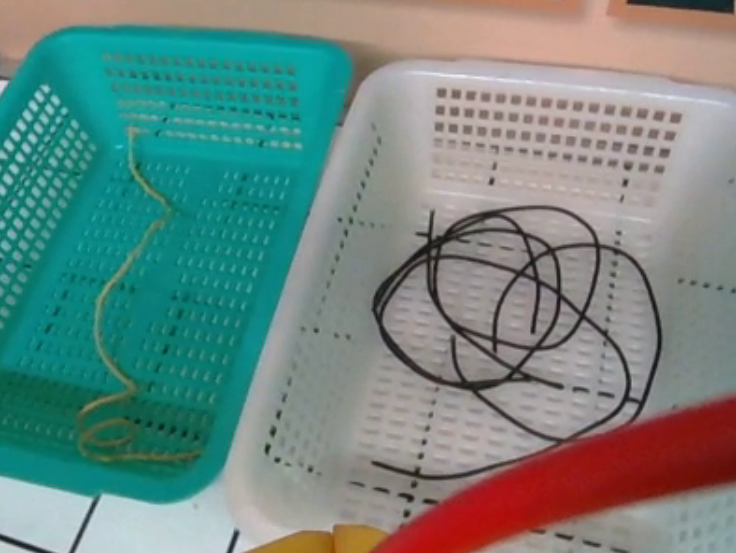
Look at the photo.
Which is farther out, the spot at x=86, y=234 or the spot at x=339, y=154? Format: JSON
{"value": "spot at x=86, y=234"}
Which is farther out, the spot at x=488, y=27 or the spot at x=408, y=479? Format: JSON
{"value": "spot at x=488, y=27"}
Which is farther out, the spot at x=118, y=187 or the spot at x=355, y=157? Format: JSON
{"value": "spot at x=118, y=187"}
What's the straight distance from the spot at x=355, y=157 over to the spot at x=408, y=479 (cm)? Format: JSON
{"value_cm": 21.1}
